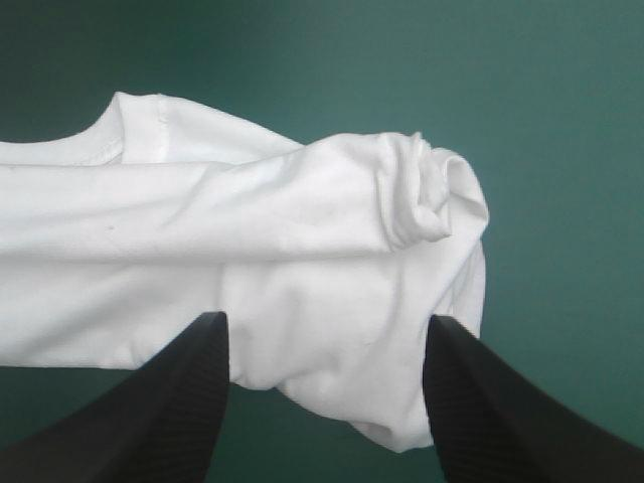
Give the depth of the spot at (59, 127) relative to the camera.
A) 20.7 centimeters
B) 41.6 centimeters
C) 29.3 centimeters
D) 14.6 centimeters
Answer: C
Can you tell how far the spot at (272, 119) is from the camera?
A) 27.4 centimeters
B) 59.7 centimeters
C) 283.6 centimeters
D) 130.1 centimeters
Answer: A
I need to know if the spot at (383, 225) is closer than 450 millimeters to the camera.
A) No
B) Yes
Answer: B
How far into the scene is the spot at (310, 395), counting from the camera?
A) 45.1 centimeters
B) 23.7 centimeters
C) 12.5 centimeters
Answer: B
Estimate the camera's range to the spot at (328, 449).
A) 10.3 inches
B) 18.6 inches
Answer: A
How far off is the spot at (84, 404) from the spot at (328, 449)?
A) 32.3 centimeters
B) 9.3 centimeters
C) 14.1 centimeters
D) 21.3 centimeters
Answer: C
